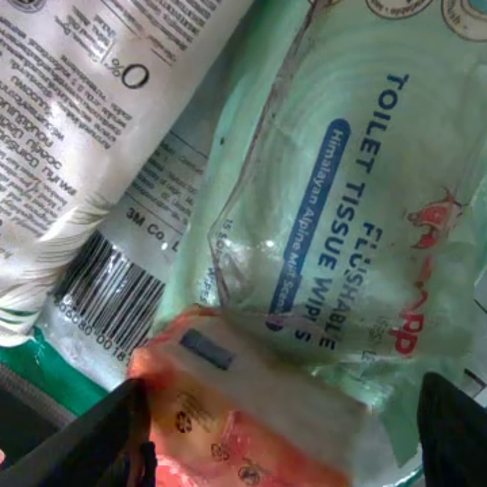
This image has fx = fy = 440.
### Identify whether the end effector should move up or down in the wrist image to point at the glossy wipes pack at [421, 203].
A: down
B: up
B

### Quick one: lateral offset from the jaws to the glossy wipes pack at [421, 203]?
A: left by 0.029 m
B: right by 0.029 m
B

### Along the direction of approach, how far does the glossy wipes pack at [421, 203] lie ahead of the tips?
0.015 m

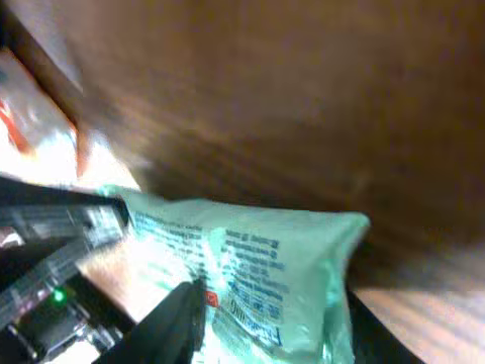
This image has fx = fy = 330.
### Identify whether the end effector should move up or down in the wrist image to point at the packet at [261, 268].
A: down
B: up
B

### Quick one: lateral offset from the jaws to the packet at [261, 268]?
Right by 0.001 m

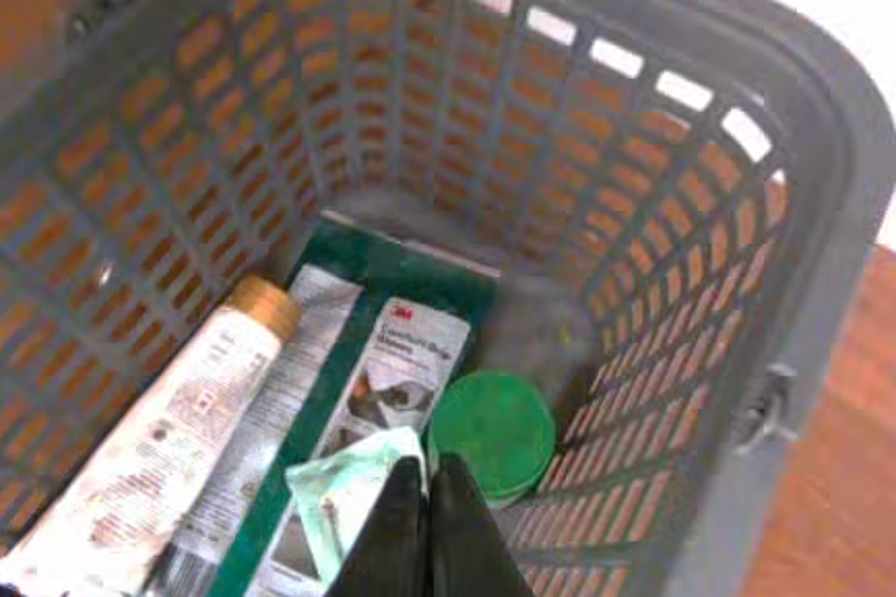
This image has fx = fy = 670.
### Quick one: lateral offset from the jaws to the grey basket at [702, 151]?
A: right by 0.129 m
B: left by 0.129 m
A

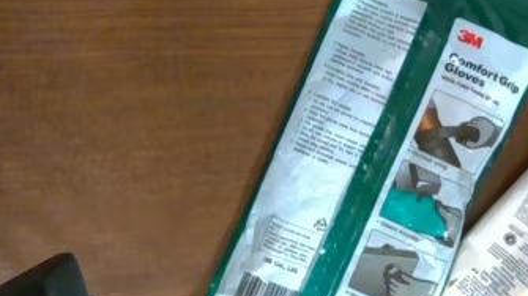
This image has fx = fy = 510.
### Quick one: lateral offset from the jaws to the green glove pack?
A: left by 0.028 m
B: right by 0.028 m
B

